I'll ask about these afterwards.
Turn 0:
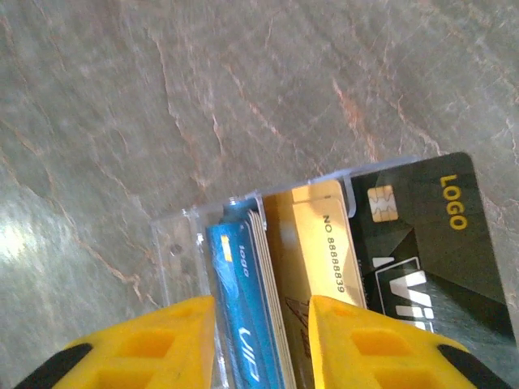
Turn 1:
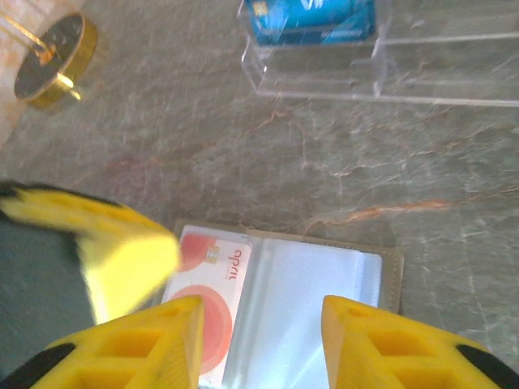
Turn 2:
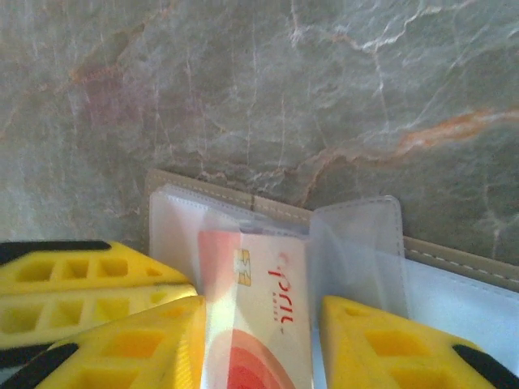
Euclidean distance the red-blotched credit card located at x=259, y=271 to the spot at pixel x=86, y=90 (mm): 155
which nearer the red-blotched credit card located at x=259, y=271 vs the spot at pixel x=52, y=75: red-blotched credit card located at x=259, y=271
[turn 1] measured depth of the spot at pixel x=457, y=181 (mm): 171
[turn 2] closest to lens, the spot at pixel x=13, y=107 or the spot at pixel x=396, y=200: spot at pixel x=396, y=200
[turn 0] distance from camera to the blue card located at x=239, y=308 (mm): 131
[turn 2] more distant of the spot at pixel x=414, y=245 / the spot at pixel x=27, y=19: spot at pixel x=27, y=19
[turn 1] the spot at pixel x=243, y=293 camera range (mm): 197
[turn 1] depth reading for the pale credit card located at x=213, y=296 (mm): 206
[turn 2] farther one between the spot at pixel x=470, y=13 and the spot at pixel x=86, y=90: spot at pixel x=86, y=90
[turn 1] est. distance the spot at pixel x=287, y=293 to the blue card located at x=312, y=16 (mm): 176
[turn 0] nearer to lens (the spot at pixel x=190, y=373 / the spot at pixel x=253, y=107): spot at pixel x=190, y=373
